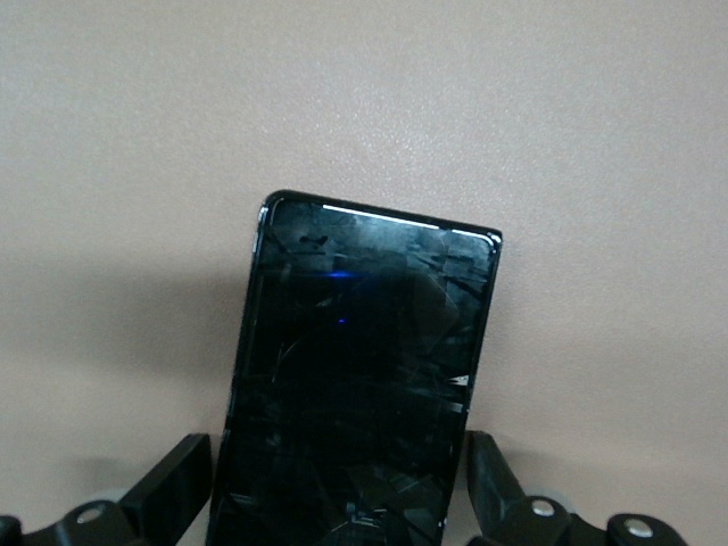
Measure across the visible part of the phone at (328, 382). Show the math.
Physical span ≈ 7.0 cm
Endpoints: (235, 365), (468, 408)
Apparent span = √((468 - 235)² + (408 - 365)²) = 237 px
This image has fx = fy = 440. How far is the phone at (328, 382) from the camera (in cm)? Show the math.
Depth = focal length · physical span / apparent span = 440 · 7.0 / 237 = 13.0 cm
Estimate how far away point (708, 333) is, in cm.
14.4
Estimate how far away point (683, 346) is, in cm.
14.4
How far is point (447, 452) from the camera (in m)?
0.132
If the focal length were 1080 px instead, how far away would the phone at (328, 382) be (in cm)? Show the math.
Depth = focal length · physical span / apparent span = 1080 · 7.0 / 237 = 31.9 cm
